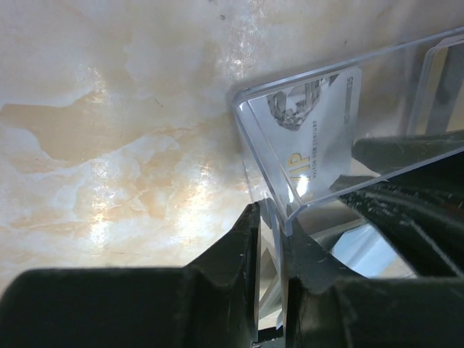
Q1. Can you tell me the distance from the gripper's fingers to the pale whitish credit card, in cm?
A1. 5 cm

